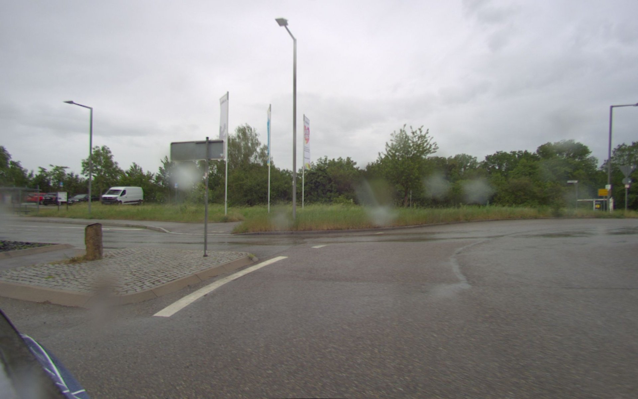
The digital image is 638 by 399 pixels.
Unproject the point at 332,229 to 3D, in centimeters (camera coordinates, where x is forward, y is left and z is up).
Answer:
(1396, -78, -129)

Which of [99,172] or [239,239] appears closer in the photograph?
[239,239]

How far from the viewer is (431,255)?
7798mm

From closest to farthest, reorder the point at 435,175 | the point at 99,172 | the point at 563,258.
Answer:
1. the point at 563,258
2. the point at 435,175
3. the point at 99,172

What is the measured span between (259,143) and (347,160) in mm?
27481

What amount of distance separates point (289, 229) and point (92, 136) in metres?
20.2

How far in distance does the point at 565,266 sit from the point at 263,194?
34.9 metres

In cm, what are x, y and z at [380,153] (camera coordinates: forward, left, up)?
(2756, -552, 360)

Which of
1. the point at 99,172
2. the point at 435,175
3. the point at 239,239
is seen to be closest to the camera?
the point at 239,239

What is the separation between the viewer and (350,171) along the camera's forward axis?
62735 millimetres

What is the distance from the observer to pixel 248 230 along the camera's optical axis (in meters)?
14.1

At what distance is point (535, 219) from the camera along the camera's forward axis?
57.5 ft

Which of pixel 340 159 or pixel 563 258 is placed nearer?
pixel 563 258

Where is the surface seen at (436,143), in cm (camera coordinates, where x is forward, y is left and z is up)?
(2727, -1003, 439)

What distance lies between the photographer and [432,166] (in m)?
25.6

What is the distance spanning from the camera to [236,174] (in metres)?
40.4

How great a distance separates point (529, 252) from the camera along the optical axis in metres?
7.69

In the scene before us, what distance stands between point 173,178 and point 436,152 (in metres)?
36.0

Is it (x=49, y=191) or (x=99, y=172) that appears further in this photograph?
(x=49, y=191)

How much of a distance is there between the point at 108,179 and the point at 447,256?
4607 cm

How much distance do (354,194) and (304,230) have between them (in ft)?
117

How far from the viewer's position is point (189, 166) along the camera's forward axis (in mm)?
65428

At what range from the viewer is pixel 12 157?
2191 inches
